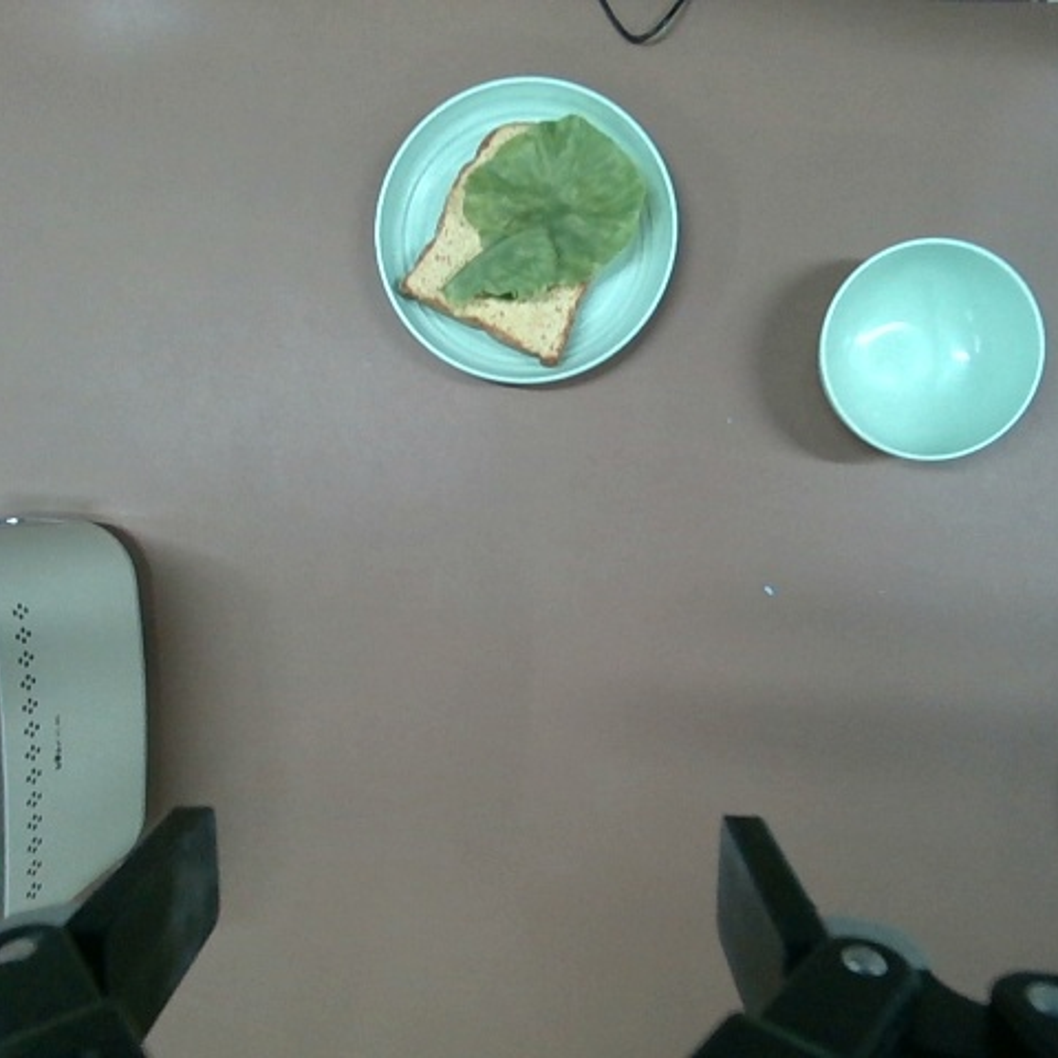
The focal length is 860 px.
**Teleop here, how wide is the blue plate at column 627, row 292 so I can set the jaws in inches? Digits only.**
7.9

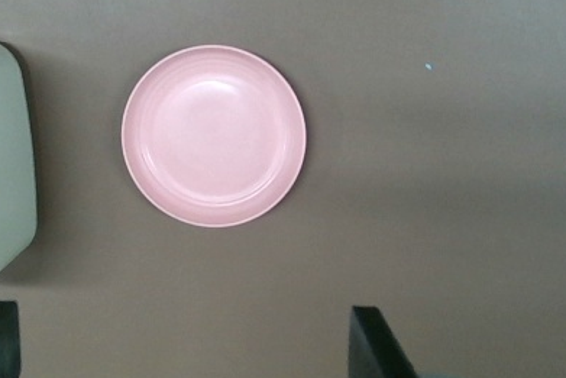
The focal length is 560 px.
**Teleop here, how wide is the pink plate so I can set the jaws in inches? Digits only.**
7.8

